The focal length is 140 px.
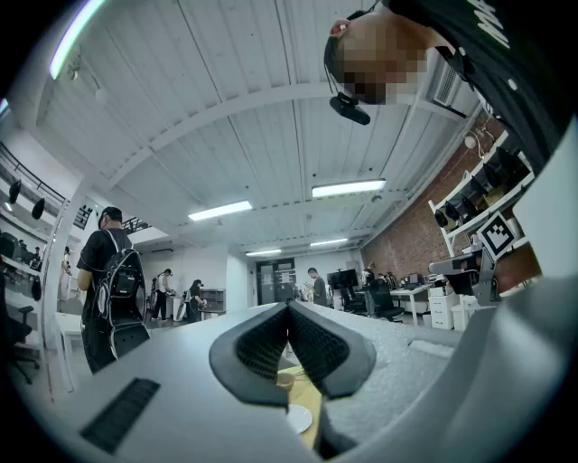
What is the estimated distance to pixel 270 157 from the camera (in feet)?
6.087

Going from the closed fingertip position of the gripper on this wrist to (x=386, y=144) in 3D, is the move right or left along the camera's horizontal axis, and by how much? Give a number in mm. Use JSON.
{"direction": "right", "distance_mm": 1552}

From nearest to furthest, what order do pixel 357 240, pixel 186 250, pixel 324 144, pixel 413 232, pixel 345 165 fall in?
pixel 324 144 → pixel 345 165 → pixel 413 232 → pixel 186 250 → pixel 357 240

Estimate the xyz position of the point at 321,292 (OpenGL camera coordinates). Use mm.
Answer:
(653, -1154, -2489)

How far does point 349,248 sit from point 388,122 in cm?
487.1

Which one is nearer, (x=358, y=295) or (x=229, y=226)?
(x=229, y=226)

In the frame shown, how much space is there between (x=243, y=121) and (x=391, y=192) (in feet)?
11.046

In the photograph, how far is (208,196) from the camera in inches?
95.57

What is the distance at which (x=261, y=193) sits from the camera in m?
2.579

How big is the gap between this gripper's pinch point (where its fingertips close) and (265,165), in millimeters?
2189

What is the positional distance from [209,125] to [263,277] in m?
5.294

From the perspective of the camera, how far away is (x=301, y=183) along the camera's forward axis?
94.88 inches

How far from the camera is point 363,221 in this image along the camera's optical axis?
4.055 m

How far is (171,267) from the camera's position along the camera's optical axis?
160.65 inches

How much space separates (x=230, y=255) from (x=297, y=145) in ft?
12.539

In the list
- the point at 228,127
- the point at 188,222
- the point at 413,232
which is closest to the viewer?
the point at 228,127

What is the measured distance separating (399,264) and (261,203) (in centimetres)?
413.8

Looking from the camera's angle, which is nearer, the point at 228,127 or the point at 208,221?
the point at 228,127

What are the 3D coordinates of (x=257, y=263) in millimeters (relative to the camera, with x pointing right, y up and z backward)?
(-1291, -1333, -5820)

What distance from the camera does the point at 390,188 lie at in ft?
8.735

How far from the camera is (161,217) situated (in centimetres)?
274.3

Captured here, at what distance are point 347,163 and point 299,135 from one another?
3.157 ft

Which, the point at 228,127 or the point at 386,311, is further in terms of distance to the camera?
the point at 386,311

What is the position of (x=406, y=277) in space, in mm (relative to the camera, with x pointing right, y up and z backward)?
(3182, -1174, -2864)

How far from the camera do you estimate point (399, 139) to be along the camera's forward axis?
148.5cm

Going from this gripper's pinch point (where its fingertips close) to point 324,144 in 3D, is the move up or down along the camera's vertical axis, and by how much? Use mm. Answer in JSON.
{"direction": "up", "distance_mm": 1311}

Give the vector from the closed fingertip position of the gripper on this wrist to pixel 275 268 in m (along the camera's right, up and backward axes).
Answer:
(-0.490, -1.416, -5.504)
